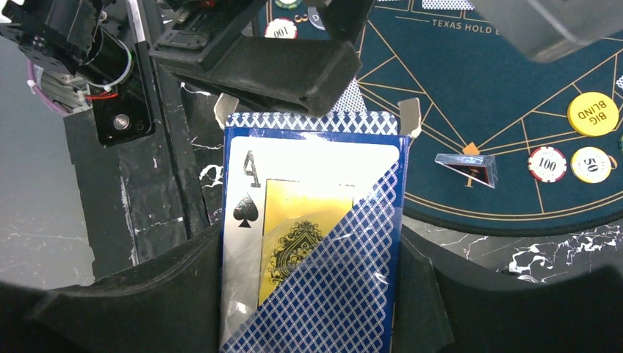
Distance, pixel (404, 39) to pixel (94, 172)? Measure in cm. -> My estimate is 41.4 cm.
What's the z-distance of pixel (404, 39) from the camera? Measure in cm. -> I'd say 38.3 cm.
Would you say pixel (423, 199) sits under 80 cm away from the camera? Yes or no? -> yes
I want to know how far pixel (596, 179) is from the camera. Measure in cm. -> It's about 34.4 cm away.
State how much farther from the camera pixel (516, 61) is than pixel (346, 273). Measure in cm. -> Around 26.2 cm, I think.
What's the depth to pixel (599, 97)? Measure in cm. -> 35.4 cm, roughly.
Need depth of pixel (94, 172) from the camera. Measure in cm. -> The camera is 39.1 cm from pixel (94, 172).
